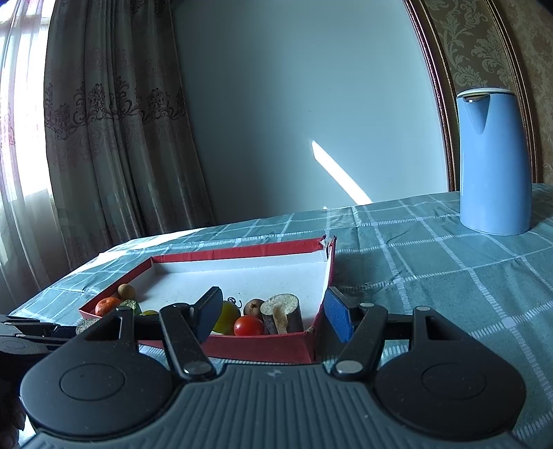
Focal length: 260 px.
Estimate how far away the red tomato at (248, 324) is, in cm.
23.5
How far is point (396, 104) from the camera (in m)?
0.845
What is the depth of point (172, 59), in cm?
118.4
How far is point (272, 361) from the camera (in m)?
0.195
